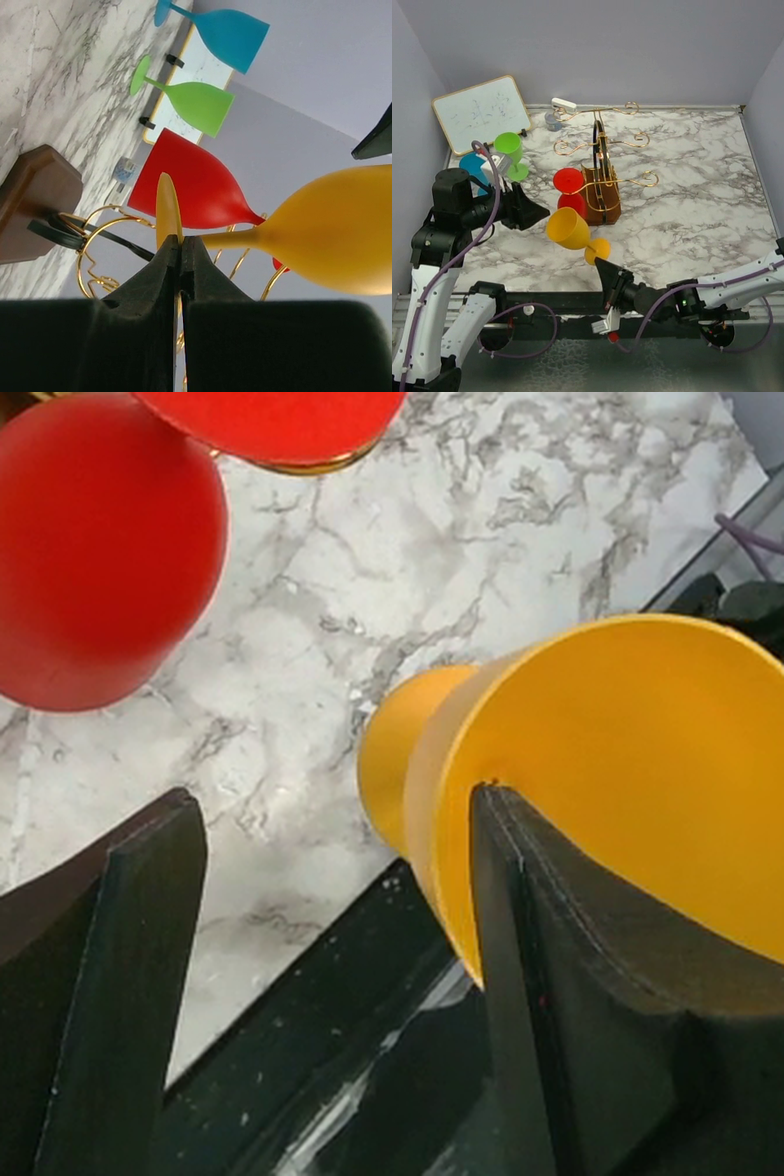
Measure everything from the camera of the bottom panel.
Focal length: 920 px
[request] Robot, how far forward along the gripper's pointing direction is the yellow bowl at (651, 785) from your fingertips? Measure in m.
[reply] 0.032 m
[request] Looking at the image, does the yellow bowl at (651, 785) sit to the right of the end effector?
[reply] Yes
